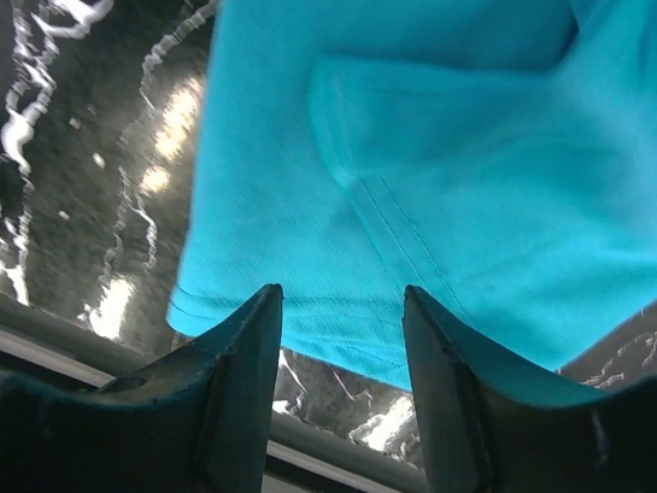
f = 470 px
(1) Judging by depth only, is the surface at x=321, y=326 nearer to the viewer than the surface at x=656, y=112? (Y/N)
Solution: N
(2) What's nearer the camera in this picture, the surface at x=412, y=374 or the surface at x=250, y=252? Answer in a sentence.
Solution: The surface at x=412, y=374 is nearer.
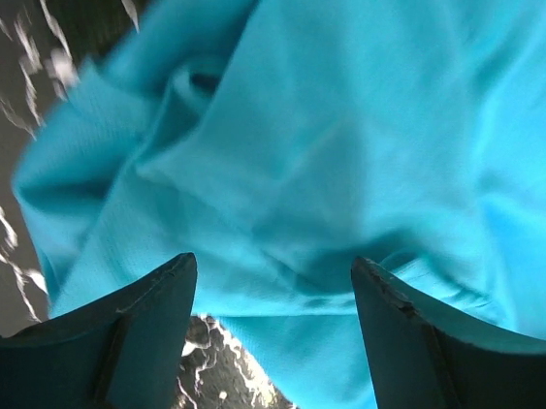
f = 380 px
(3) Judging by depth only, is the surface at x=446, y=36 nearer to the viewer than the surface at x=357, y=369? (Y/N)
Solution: Y
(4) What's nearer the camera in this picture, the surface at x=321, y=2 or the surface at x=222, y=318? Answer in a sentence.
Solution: The surface at x=321, y=2 is nearer.
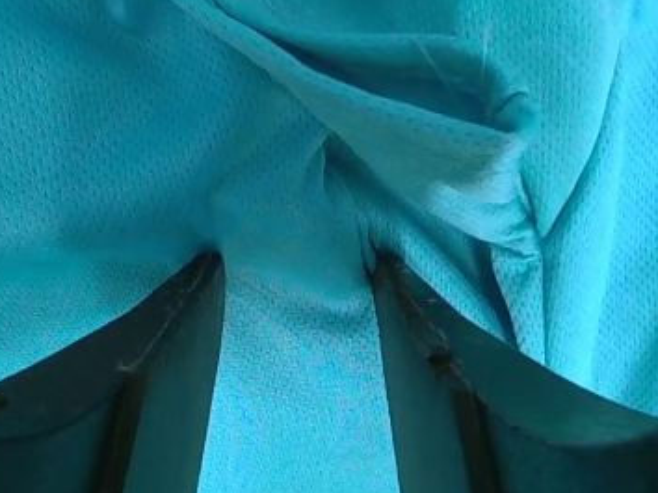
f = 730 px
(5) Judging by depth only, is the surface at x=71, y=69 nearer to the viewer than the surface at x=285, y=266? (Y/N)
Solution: Y
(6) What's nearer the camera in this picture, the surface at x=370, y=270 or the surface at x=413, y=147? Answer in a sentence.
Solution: The surface at x=413, y=147 is nearer.
